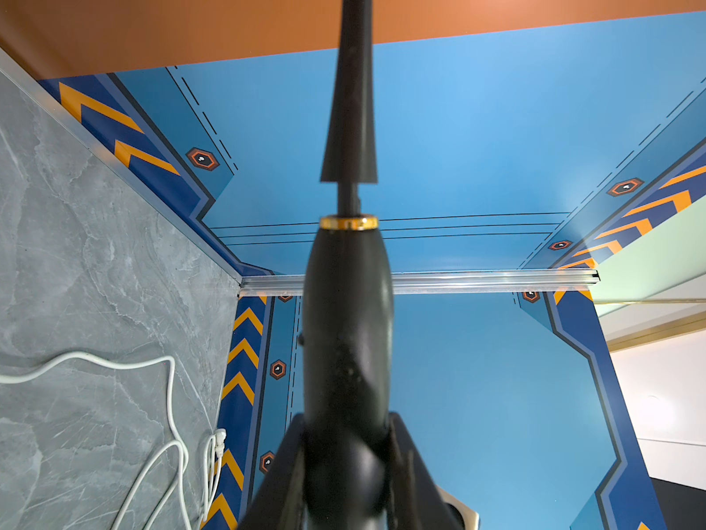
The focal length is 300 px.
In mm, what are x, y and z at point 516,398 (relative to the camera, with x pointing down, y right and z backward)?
(295, 387, -713)

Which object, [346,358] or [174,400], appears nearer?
[346,358]

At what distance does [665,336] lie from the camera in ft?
4.586

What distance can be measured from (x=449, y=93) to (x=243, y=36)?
23.6 centimetres

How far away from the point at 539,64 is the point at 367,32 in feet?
1.196

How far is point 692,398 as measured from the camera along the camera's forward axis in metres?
1.299

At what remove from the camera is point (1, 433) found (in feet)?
0.938

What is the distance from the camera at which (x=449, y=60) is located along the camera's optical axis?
0.321 m

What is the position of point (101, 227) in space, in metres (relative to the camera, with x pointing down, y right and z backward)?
(-0.048, -0.340, -0.394)

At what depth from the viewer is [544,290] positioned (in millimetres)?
801

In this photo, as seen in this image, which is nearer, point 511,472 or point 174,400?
point 174,400

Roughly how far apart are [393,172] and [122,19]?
362 mm

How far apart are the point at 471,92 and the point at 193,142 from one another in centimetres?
37.8

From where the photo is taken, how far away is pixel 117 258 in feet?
1.376

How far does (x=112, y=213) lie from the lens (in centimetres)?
41.2

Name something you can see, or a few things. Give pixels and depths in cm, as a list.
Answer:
- black electric toothbrush (346, 320): 6.8 cm

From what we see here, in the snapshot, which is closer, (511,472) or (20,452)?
(20,452)

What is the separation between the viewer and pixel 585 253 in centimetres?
71.6
